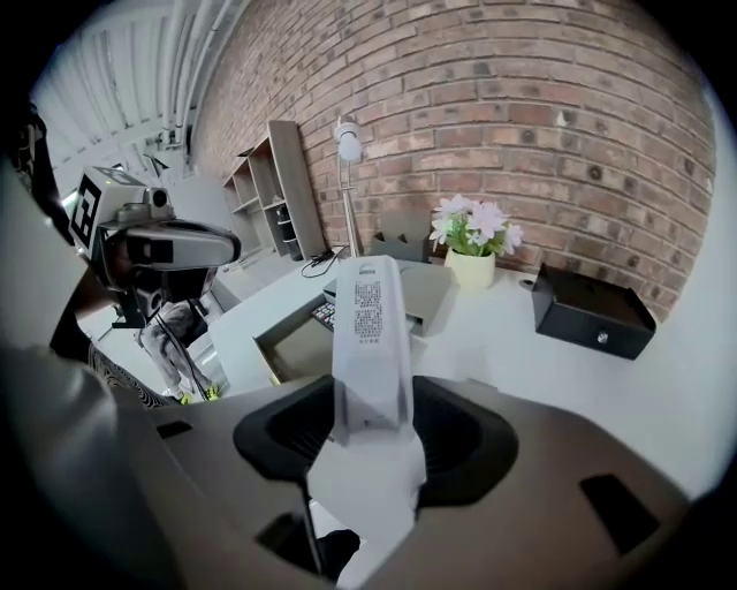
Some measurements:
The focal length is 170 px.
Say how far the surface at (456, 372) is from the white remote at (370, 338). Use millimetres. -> The distance is about 198mm.
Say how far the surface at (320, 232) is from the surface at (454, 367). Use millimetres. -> The distance is about 774mm.
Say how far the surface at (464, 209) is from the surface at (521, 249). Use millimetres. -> The distance is about 238mm.
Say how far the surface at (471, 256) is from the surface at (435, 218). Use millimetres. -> The distance is about 145mm.
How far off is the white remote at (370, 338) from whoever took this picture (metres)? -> 0.102m from the camera.
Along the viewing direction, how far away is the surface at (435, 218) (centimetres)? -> 42.1cm, roughly.
